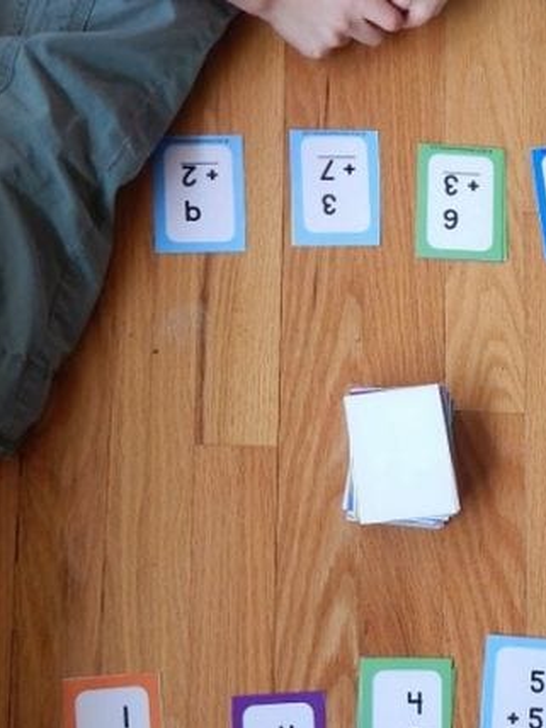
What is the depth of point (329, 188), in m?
1.188
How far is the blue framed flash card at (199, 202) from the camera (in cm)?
117.9
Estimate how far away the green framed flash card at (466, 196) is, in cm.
119.1
